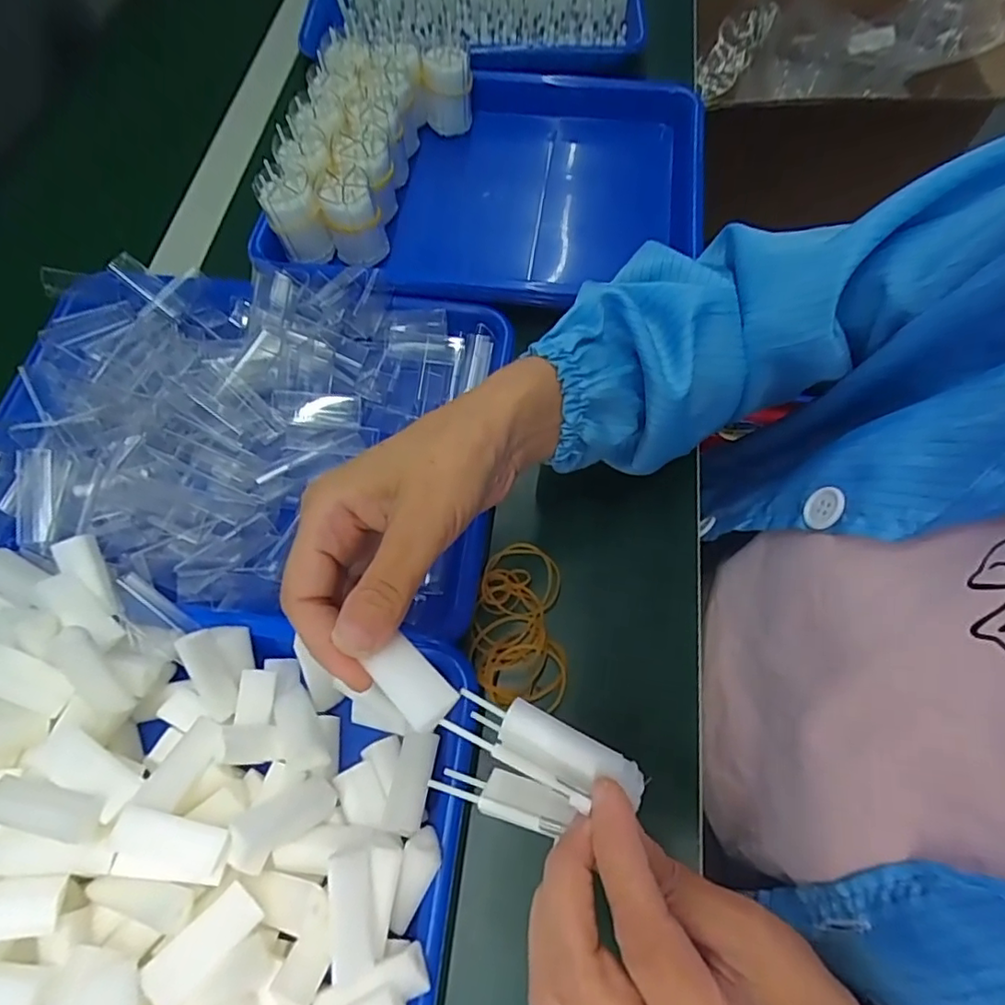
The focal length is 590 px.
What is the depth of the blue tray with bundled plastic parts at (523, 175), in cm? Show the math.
Edge pixels: (399, 189), (703, 189)
Real size ≈ 24.2 cm
Size in the image = 703 − 399 = 304 px
Distance from the camera = focal length × real size ÷ size in the image = 590 × 24.2 ÷ 304 = 47.0 cm
